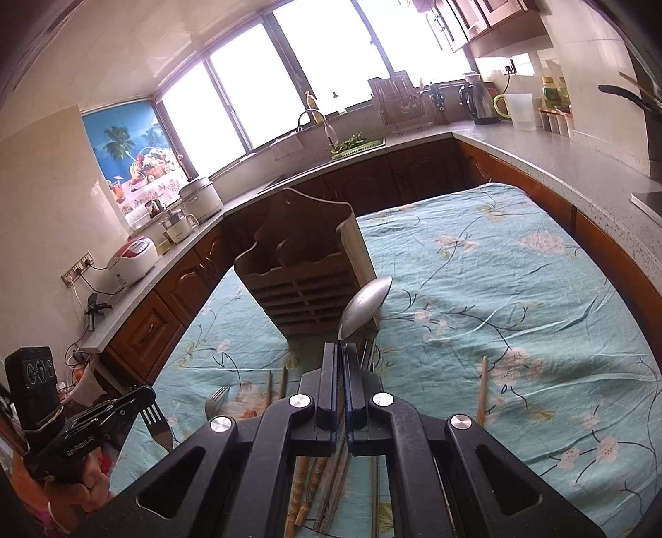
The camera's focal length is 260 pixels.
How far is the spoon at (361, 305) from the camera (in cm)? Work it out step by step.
True size ≈ 1.3 cm
Endpoints: (352, 298), (374, 315)
Size in pixels = √((374 - 352)² + (315 - 298)²) = 28 px
Distance from the camera = focal length × true size / size in pixels = 260 × 1.3 / 28 = 12.1 cm
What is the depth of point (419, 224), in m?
0.475
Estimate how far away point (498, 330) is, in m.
0.233
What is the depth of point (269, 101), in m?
1.634
